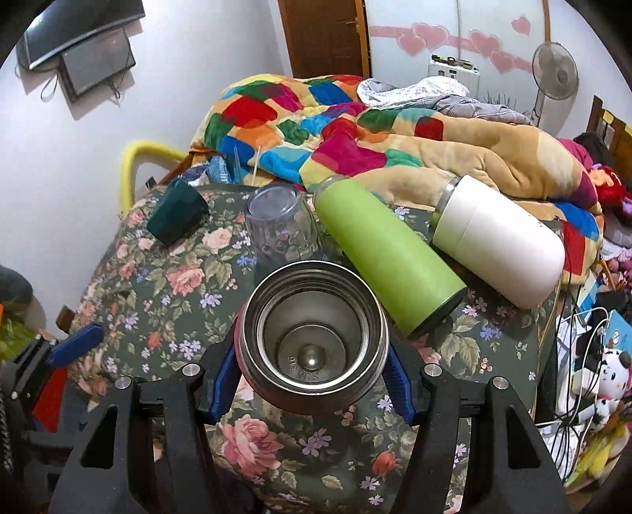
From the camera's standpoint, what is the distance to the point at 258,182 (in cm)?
55.2

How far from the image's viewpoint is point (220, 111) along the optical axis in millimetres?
650

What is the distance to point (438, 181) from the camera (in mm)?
438

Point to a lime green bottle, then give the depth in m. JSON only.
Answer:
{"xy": [387, 261], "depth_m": 0.187}

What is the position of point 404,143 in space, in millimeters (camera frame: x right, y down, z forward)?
(238, -292, 524)

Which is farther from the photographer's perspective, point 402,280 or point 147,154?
point 147,154

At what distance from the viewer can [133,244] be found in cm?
42.7

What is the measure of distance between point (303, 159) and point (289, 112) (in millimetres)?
281

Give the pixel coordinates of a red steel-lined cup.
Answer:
(314, 340)

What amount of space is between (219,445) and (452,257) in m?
0.29

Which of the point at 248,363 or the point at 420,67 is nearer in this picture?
the point at 248,363

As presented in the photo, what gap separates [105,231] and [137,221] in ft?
2.68

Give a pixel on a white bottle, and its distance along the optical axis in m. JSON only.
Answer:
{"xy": [498, 241], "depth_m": 0.161}

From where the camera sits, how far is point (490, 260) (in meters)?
0.17

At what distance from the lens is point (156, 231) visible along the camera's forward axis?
295 millimetres

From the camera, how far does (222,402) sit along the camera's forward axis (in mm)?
70

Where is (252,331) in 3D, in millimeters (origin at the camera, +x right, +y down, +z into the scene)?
(-22, 27, 91)

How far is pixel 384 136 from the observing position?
559mm

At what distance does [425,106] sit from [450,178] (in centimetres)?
30.9

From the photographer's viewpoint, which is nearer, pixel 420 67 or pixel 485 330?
pixel 485 330
